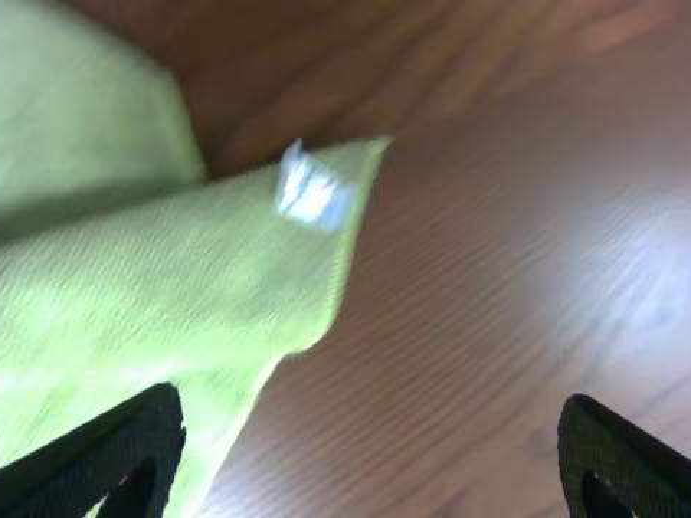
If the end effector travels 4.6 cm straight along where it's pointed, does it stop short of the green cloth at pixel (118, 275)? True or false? True.
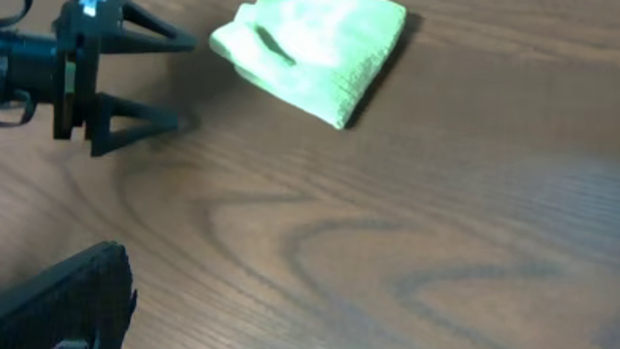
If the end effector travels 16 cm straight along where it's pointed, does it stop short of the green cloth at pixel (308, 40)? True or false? True.
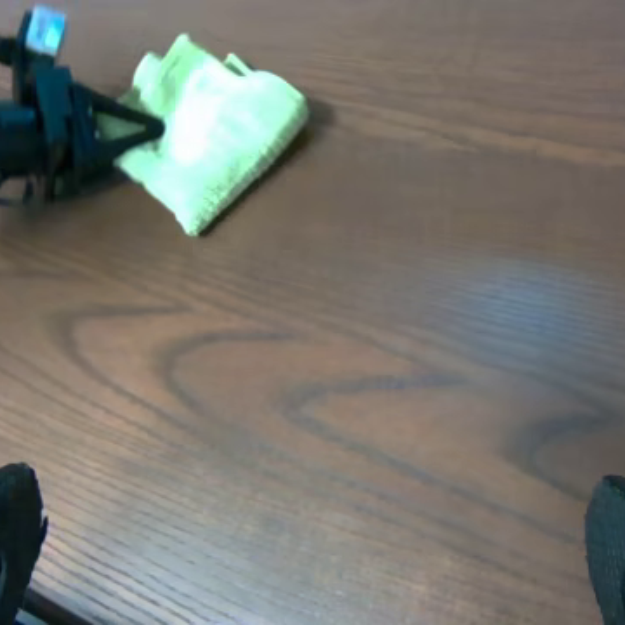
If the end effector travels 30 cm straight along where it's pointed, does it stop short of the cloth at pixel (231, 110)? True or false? True.
